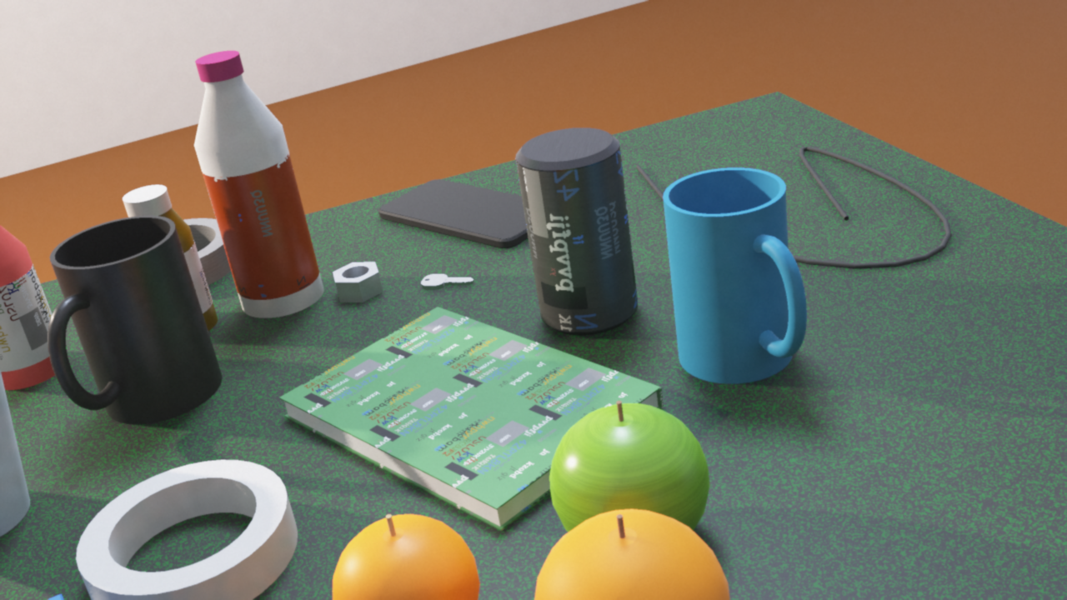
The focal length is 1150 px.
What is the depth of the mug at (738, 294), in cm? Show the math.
Actual span ~ 12.7 cm
Endpoints: (726, 168), (747, 382)
Apparent span = sqrt((747 - 726)**2 + (382 - 168)**2) = 215 px
Depth = focal length * actual span / apparent span = 1150 * 12.7 / 215 = 67.9 cm
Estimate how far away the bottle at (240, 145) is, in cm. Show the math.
Actual span ~ 19.2 cm
Endpoints: (216, 52), (285, 315)
Apparent span = sqrt((285 - 216)**2 + (315 - 52)**2) = 272 px
Depth = focal length * actual span / apparent span = 1150 * 19.2 / 272 = 81.2 cm
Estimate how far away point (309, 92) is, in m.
4.233
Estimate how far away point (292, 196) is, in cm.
82.2
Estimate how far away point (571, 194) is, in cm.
70.5
